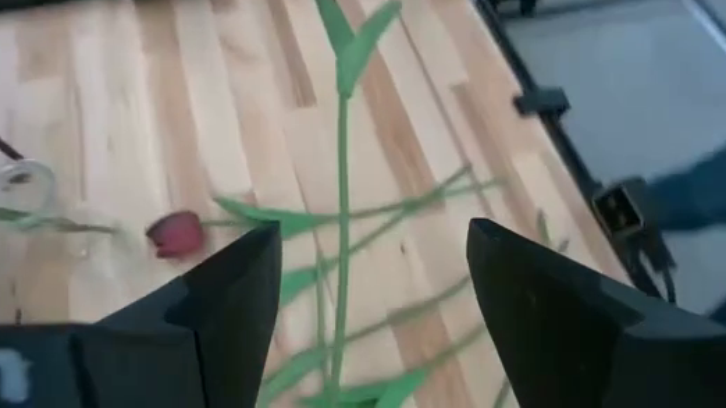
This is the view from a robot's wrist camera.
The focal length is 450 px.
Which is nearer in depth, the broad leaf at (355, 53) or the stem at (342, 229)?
the broad leaf
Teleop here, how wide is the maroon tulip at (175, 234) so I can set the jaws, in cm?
4.3 cm
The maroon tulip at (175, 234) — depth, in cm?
38.9 cm
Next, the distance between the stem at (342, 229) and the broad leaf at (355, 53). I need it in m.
0.199 m
